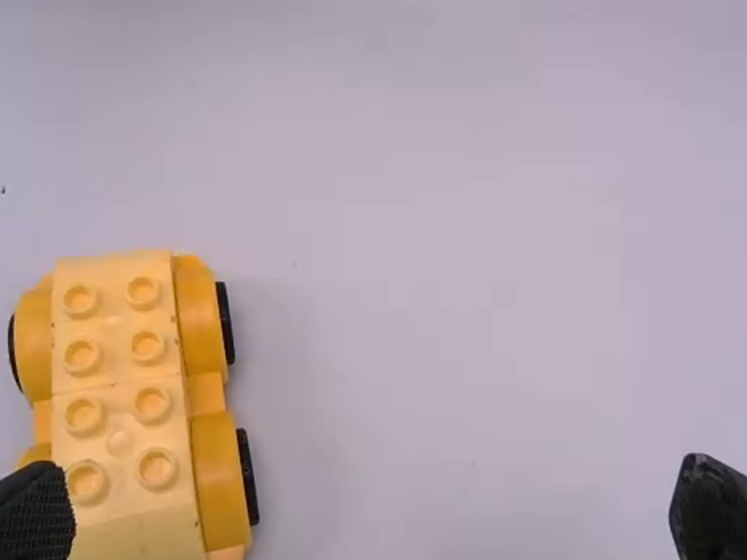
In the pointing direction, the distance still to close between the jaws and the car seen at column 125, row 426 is 4.9 cm.
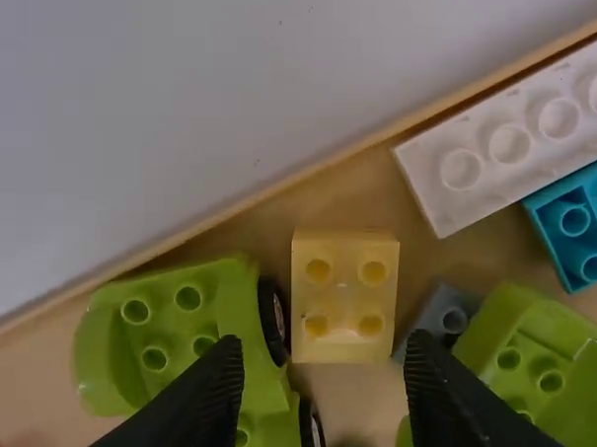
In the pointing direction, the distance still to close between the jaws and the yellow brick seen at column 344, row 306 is 2.6 cm.
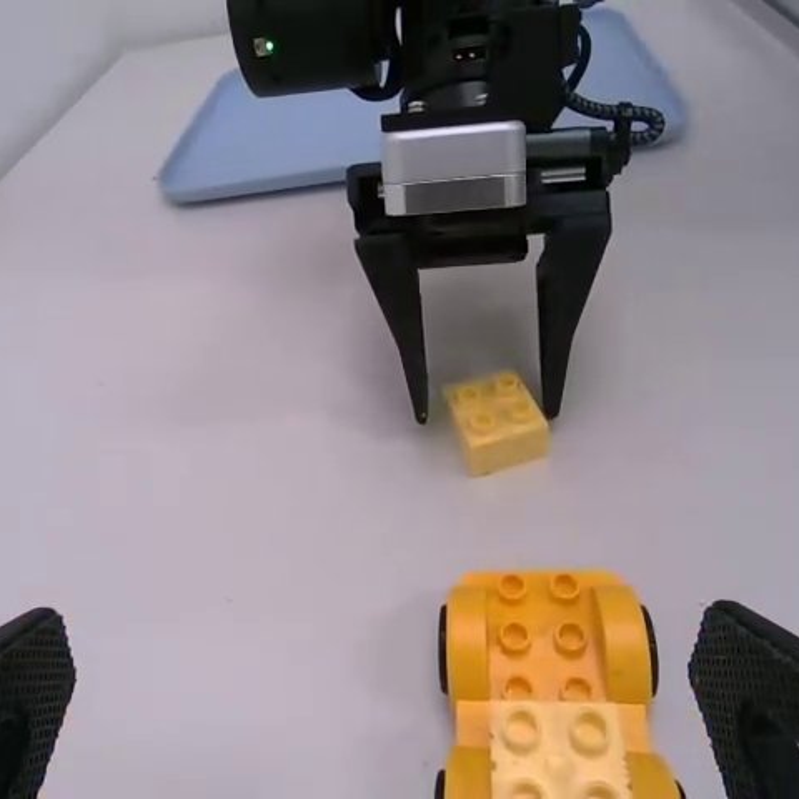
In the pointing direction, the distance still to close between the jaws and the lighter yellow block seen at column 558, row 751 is 3.2 cm.
